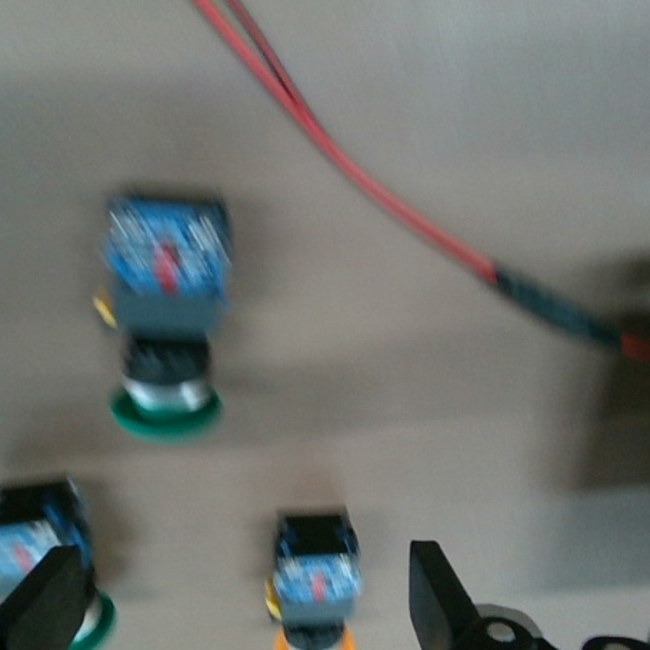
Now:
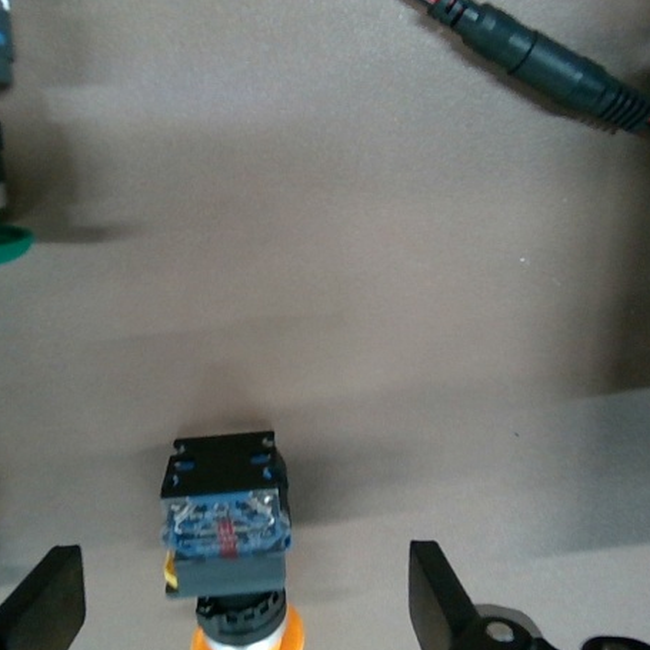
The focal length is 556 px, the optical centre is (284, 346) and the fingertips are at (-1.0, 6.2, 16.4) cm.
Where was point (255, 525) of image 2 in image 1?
[338, 578]
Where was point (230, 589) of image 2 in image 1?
[316, 619]
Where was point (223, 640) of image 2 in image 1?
[299, 646]
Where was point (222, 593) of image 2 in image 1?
[310, 622]
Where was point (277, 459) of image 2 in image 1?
[352, 534]
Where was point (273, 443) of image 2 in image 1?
[349, 521]
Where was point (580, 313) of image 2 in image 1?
[561, 445]
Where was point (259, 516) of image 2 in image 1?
[340, 572]
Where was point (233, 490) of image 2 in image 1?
[324, 553]
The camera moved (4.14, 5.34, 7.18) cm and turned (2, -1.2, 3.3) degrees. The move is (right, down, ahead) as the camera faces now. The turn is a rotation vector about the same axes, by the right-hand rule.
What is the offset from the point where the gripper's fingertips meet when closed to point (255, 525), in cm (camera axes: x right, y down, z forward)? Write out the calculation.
Match in image 1: (338, 578)
Lens distortion: small
With the camera's turn undone = (338, 578) rotated by (-2, 1.2, -3.3) degrees = (365, 598)
Disparity in x = 365 - 255 = 110 px
Pixels from centre = 365 - 284 = 81 px
Depth = (focal length · move right - pixels from centre · move ahead) / disparity = (556 · 4.14 - 81 · 7.18) / 110 = (2301.84 - 581.58) / 110 = 1720.26 / 110 = 15.6 cm
Right of the camera = (x - centre x) · depth / focal length = (255 - 284) · 15.6 / 556 = -0.8 cm
Down from the camera = (y - centre y) · depth / focal length = (525 - 346) · 15.6 / 556 = 5.0 cm
Offset = (right, down, depth) - fingertips = (-0.8, 5.0, 15.6) - (-1.0, 6.2, 16.4) = (0.2, -1.2, -0.8) cm
Would closing now pinch that exact spot? maybe
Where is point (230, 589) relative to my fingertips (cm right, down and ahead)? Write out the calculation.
Match in image 1: (316, 619)
Lens distortion: small
With the camera's turn undone = (316, 619) rotated by (-2, 1.2, -3.3) degrees = (345, 641)
Disparity in x = 345 - 230 = 115 px
Pixels from centre = 345 - 284 = 61 px
Depth = (focal length · move right - pixels from centre · move ahead) / disparity = (556 · 4.14 - 61 · 7.18) / 115 = (2301.84 - 437.98) / 115 = 1863.86 / 115 = 16.2 cm
Right of the camera = (x - centre x) · depth / focal length = (230 - 284) · 16.2 / 556 = -1.6 cm
Down from the camera = (y - centre y) · depth / focal length = (589 - 346) · 16.2 / 556 = 7.1 cm
Offset = (right, down, depth) - fingertips = (-1.6, 7.1, 16.2) - (-1.0, 6.2, 16.4) = (-0.6, 0.9, -0.2) cm
Would closing now pinch that exact spot? yes
